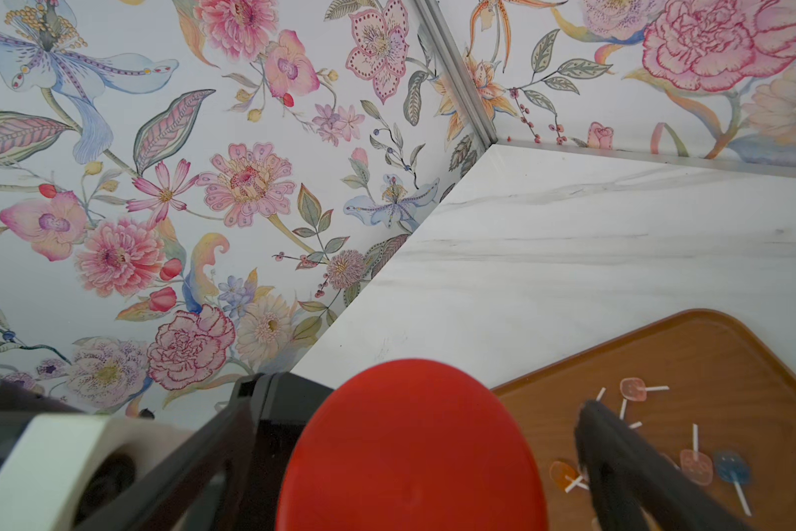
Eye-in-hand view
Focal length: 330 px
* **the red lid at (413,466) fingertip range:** 17 millimeters.
